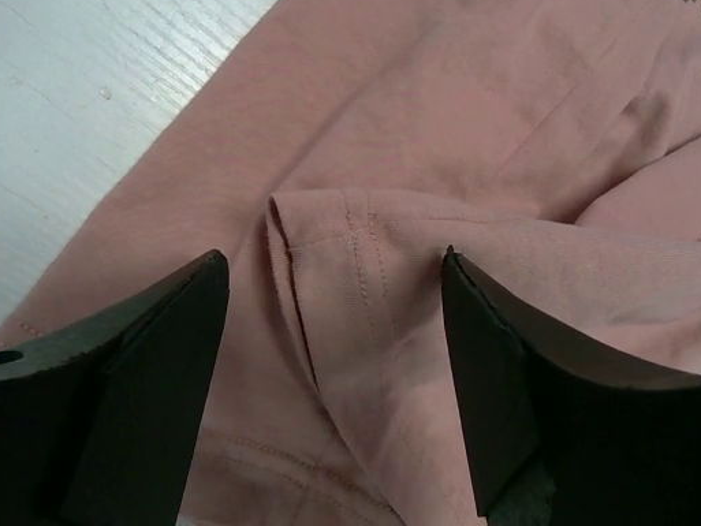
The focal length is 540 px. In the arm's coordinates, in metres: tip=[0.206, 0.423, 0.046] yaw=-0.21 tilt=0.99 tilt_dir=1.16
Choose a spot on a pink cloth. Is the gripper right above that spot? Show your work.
Pink cloth: pixel (491, 75)
Where the gripper would land: (331, 265)
Gap right in the picture ~ 0.063 m
Gap up in the picture ~ 0.067 m
Picture right, in the arm's axes = (cos(yaw), sin(yaw)) = (cos(-0.21), sin(-0.21)) = (0.978, -0.208)
Picture up, in the arm's axes = (-sin(yaw), cos(yaw)) = (0.208, 0.978)
Move = gap right * picture right + gap up * picture up = 0.063 * (0.978, -0.208) + 0.067 * (0.208, 0.978) = (0.076, 0.052) m
Target = tip + move = (0.206, 0.423) + (0.076, 0.052) = (0.282, 0.475) m
Length of the move = sqrt(0.076**2 + 0.052**2) = 0.092 m
Lined up (within 0.02 m)? 0.092 >= 0.02, so no
